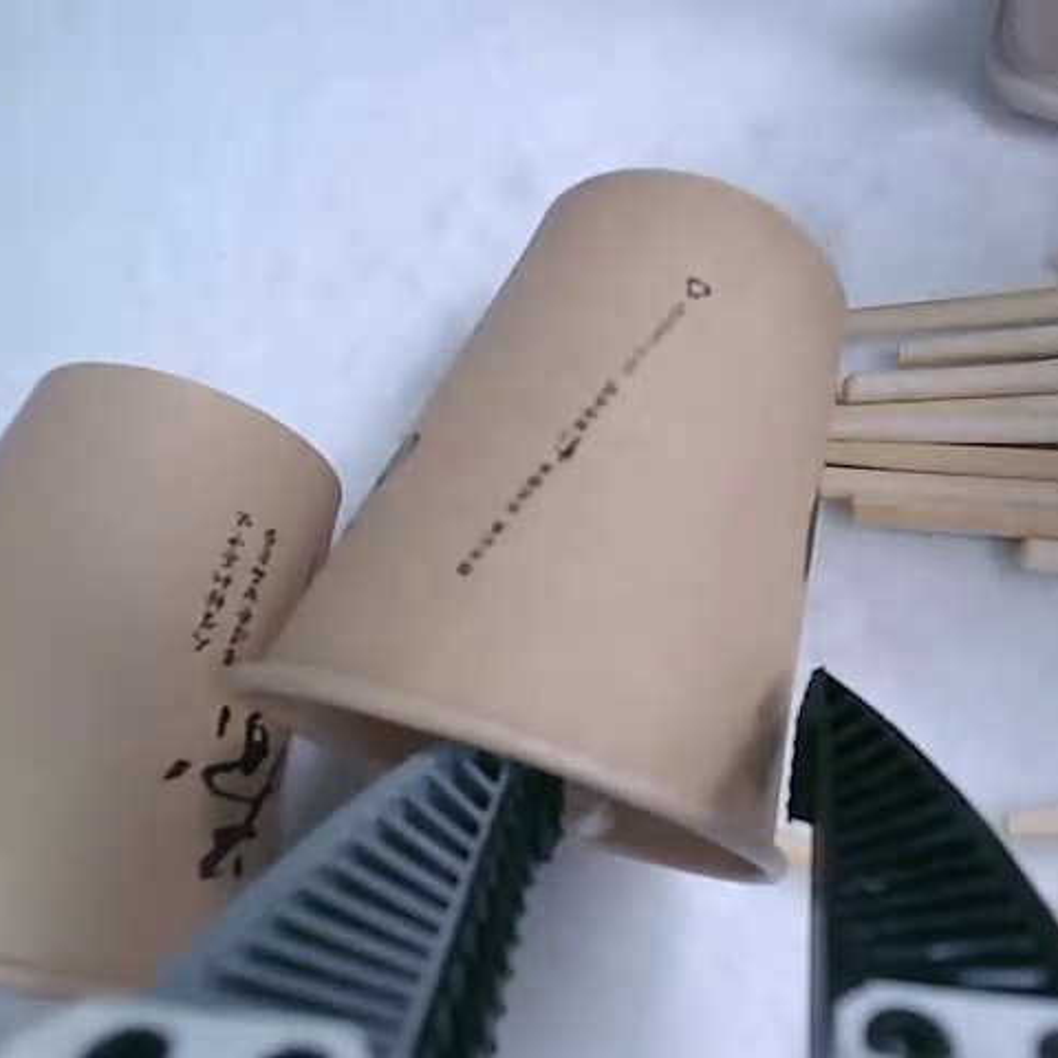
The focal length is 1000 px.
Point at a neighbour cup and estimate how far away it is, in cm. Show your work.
Pixel: (111, 640)
Edge pixels: (36, 990), (156, 374)
Span in pixels = √((156 - 36)² + (990 - 374)²) = 628 px
True span ≈ 7.6 cm
Depth = focal length × true span / span in pixels = 1000 × 7.6 / 628 = 12.1 cm
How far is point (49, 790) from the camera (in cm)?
11.4
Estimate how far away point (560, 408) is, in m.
0.11
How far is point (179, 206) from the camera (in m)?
0.20
